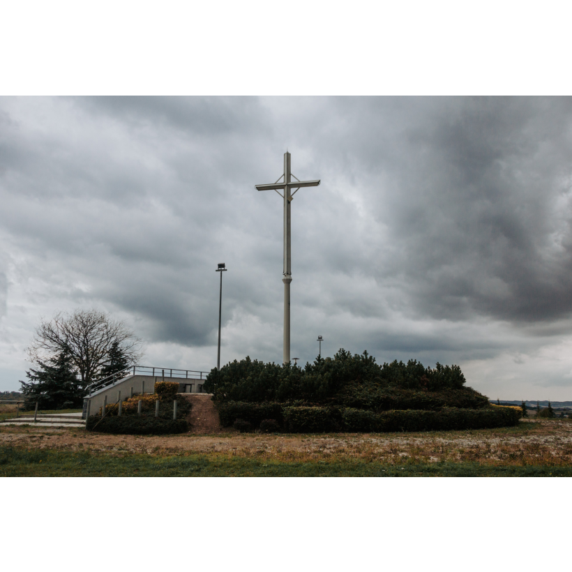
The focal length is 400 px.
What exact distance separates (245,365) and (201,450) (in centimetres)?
920

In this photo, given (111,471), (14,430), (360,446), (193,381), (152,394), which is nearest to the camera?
(111,471)

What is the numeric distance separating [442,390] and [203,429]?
37.6 ft

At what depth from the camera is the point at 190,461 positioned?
32.8ft

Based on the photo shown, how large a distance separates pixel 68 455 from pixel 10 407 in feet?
83.9

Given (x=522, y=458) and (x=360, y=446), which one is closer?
(x=522, y=458)

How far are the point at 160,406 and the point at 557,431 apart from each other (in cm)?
1771

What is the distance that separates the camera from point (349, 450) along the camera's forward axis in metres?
11.3

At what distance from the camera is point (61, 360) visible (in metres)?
31.2

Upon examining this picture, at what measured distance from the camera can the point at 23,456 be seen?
35.7 feet

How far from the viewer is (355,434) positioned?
594 inches

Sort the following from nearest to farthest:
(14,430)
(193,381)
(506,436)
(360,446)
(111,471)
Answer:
1. (111,471)
2. (360,446)
3. (506,436)
4. (14,430)
5. (193,381)

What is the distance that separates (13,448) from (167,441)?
183 inches

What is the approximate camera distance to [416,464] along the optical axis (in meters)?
9.17

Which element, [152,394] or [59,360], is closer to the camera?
[152,394]

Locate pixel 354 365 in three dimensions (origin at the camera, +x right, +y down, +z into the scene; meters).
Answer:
(3.39, 3.94, 19.80)

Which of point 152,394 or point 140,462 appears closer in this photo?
point 140,462

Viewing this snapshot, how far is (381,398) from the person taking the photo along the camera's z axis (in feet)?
56.3

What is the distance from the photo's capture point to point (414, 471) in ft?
28.0

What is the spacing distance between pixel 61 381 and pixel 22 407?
10.6 ft

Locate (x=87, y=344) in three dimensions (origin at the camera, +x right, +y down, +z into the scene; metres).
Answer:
(-16.41, 4.88, 33.22)

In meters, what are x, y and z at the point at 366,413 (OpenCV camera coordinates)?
(3.19, 5.04, 15.91)

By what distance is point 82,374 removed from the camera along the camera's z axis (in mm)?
32438
